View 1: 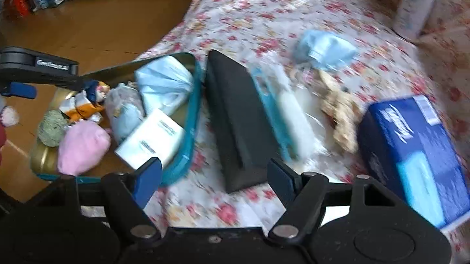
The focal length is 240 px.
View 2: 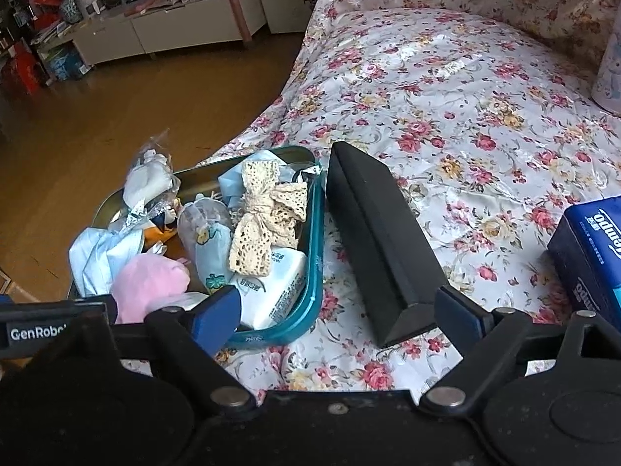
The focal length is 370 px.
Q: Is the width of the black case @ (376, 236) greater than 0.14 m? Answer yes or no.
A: No
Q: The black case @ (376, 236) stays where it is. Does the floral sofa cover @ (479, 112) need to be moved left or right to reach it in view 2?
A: left
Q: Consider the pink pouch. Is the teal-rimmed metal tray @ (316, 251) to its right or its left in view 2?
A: right
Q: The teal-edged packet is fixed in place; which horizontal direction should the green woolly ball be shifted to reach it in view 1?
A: right
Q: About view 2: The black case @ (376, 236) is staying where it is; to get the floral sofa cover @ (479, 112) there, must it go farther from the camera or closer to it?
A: closer
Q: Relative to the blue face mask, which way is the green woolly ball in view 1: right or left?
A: left
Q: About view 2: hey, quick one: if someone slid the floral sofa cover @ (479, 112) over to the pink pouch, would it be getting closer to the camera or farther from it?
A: closer
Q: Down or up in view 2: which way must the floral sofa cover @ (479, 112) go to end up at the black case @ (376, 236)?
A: down
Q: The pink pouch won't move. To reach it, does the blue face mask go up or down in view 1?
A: down
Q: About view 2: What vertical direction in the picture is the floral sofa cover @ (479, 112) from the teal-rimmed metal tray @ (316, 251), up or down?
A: up
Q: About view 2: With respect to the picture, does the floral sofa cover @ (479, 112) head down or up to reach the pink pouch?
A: down
